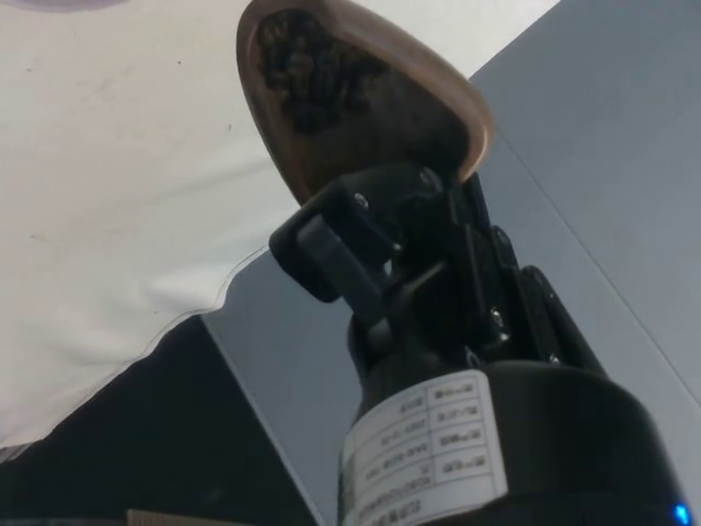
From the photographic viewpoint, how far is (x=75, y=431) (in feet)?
3.60

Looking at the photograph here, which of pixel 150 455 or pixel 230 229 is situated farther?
pixel 150 455

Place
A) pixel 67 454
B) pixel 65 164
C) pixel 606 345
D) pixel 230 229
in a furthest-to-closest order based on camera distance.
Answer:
1. pixel 606 345
2. pixel 67 454
3. pixel 230 229
4. pixel 65 164

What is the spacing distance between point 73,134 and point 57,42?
8.2 centimetres

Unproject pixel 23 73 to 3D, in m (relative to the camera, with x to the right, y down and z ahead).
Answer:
(-0.171, -0.104, 0.348)

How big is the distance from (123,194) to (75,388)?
1.511ft

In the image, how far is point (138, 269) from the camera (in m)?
0.65

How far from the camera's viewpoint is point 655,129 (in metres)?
1.13

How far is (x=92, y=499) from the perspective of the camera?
111.3cm

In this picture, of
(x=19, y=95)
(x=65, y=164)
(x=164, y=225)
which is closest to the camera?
(x=19, y=95)

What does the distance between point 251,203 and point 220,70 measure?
0.23 m

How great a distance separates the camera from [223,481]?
4.014ft

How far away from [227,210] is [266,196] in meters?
0.05

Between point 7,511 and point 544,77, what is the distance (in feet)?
3.74

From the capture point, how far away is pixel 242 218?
2.258ft

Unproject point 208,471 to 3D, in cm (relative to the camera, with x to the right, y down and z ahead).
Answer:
(-26.0, 35.7, 121.2)

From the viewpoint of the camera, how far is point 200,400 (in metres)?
1.20

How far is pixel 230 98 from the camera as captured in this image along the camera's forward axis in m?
0.48

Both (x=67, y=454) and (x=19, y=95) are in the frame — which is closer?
(x=19, y=95)

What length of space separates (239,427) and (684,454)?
2.604 ft

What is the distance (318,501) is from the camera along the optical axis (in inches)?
50.41

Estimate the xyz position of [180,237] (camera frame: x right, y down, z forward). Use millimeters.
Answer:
(-165, -36, 641)

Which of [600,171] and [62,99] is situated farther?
[600,171]
